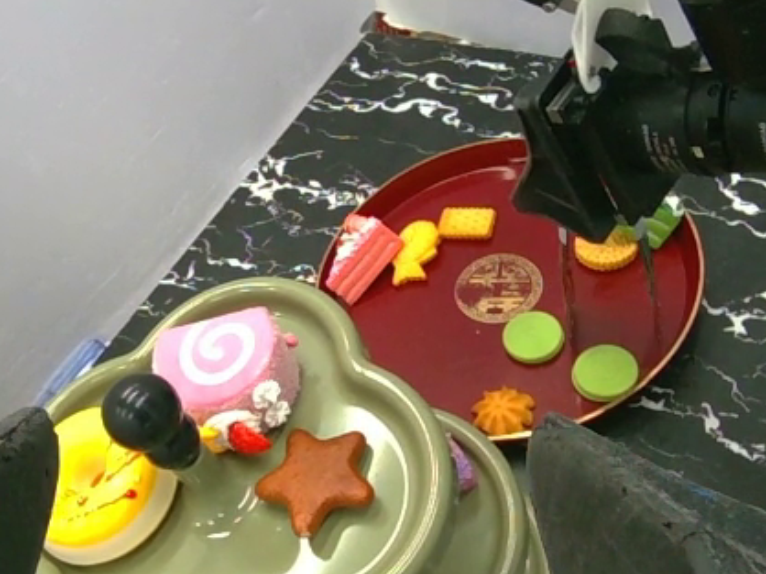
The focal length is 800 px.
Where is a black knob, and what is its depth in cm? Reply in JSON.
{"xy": [147, 422], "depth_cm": 28.3}
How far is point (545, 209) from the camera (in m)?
0.47
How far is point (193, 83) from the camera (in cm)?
77.9
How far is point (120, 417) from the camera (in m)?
0.28
